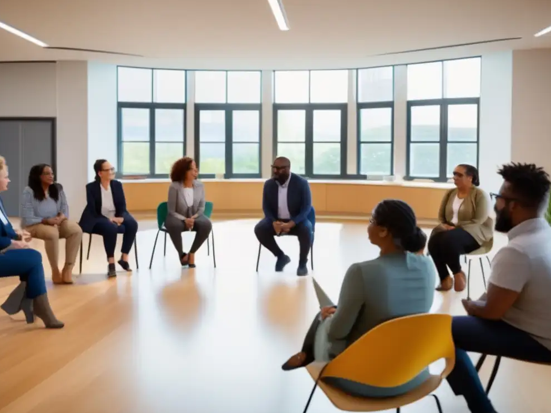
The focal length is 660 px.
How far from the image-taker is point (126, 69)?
45.3 feet

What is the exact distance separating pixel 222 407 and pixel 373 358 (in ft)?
4.12

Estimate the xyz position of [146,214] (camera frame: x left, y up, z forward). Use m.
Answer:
(2.59, -0.17, 13.25)

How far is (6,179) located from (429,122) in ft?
31.2

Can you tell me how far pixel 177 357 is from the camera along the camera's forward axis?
422 centimetres

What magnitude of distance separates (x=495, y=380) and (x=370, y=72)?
10549 millimetres

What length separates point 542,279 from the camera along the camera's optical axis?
2673 millimetres

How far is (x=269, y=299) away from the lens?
5984mm

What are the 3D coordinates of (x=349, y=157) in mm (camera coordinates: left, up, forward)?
(-1562, 1038, 13824)

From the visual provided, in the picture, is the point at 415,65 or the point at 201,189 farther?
the point at 415,65

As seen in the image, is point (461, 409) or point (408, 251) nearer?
point (408, 251)

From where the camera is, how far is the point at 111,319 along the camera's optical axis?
521cm

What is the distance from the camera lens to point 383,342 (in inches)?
92.6

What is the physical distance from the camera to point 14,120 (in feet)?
41.7

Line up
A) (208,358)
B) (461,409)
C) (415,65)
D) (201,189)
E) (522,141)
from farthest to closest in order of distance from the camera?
(415,65) > (522,141) > (201,189) > (208,358) > (461,409)

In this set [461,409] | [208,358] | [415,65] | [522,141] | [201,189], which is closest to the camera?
[461,409]

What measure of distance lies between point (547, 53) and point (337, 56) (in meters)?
3.52

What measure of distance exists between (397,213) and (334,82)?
1151cm

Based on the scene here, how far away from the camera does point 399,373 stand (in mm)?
2463

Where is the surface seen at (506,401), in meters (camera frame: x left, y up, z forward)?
(-1.22, -1.03, 3.47)

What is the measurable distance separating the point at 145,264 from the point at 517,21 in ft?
18.7

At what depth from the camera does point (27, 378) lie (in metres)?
3.83

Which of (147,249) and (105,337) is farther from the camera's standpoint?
(147,249)
